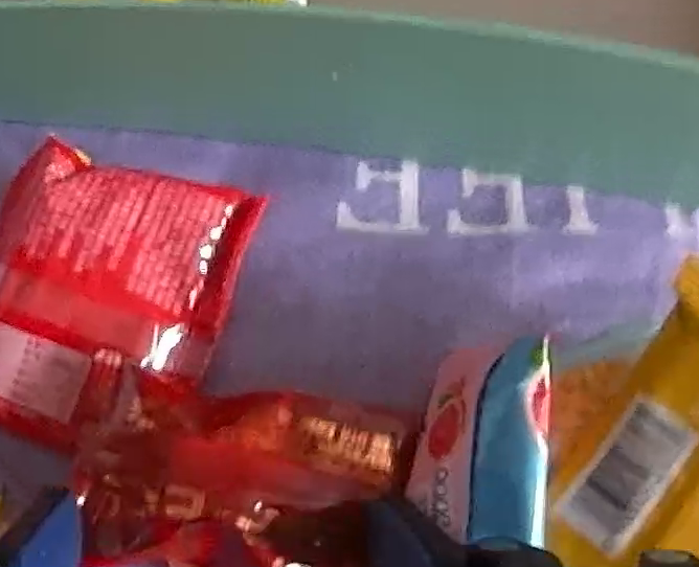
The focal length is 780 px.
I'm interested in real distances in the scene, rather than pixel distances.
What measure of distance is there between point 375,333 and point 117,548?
0.084 metres

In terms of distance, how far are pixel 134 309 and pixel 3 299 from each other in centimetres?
3.8

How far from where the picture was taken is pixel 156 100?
0.220 metres

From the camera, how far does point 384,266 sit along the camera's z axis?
0.681 ft

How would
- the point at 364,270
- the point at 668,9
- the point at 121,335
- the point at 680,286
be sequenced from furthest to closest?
the point at 668,9 → the point at 364,270 → the point at 121,335 → the point at 680,286

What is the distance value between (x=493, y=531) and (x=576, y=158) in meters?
0.109

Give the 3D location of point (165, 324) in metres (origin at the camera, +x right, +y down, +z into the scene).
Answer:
(-0.045, 0.010, 0.188)

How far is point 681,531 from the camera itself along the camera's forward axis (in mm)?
140

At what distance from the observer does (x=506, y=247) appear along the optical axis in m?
0.208

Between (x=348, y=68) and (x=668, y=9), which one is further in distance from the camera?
(x=668, y=9)

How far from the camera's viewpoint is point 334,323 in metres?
0.201

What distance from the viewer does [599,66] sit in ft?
0.564

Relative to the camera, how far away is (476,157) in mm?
215

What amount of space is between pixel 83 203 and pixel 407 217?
0.289 feet

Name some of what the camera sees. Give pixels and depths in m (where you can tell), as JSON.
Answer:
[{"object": "crinkly red foil candy packet", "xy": [254, 497]}, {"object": "big red packet", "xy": [87, 298], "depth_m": 0.188}]

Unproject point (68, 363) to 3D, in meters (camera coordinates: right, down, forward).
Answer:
(-0.070, 0.020, 0.185)

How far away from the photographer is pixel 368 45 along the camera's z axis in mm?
183

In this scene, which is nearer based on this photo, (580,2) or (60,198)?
(60,198)
